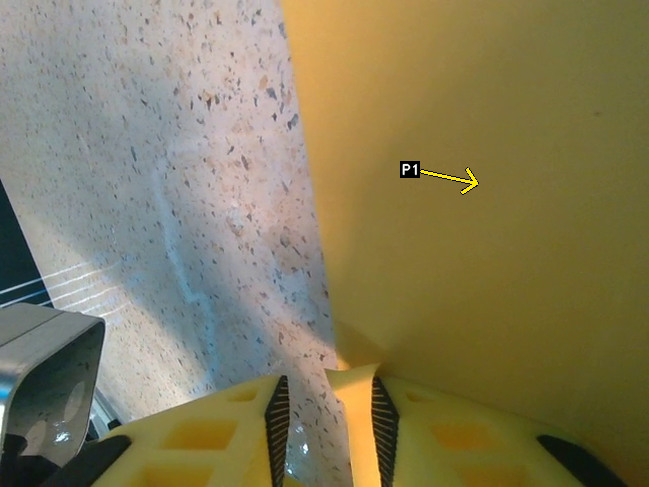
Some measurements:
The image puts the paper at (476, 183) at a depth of 2.4 inches.
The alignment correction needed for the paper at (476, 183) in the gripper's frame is 0.8 inches right and 2.1 inches up.
